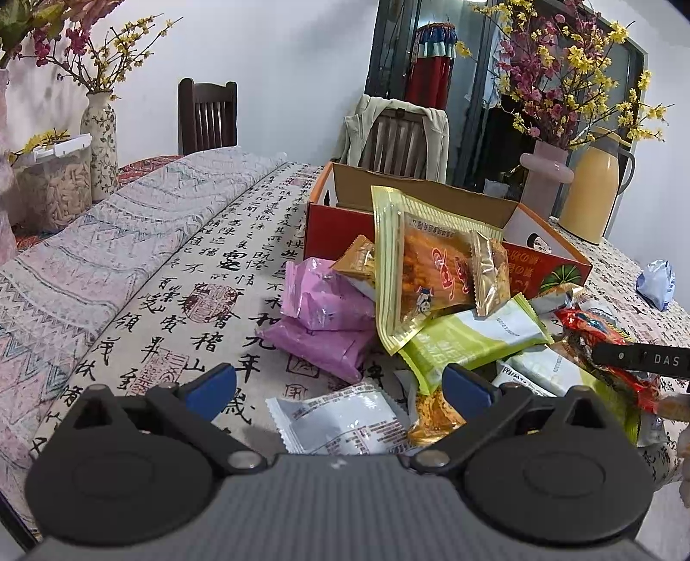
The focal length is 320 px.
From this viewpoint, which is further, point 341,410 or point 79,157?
point 79,157

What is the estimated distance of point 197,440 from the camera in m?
0.063

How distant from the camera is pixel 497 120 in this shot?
2.687m

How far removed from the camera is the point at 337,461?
0.059 m

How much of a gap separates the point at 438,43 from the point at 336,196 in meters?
1.353

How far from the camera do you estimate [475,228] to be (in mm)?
248

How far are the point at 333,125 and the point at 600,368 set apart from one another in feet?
6.616

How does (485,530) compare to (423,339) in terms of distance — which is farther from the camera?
(423,339)

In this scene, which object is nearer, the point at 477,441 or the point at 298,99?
the point at 477,441

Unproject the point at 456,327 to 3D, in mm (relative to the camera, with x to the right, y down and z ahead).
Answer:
(79, 28, 211)

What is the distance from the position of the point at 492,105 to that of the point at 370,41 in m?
1.217

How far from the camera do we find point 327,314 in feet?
0.701

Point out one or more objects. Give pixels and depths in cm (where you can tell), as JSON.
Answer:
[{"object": "box", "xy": [431, 194], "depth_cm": 48.4}, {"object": "white packet", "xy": [341, 419], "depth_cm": 14.8}, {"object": "flowered vase", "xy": [99, 143], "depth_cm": 38.1}, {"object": "lidded container", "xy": [56, 186]}]

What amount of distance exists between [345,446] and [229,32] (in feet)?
4.595

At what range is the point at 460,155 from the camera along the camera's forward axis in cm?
206.0

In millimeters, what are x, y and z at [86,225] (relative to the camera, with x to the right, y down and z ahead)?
(-329, -78, 316)

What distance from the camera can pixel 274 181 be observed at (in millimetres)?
590

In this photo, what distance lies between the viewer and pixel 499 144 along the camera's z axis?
9.662ft
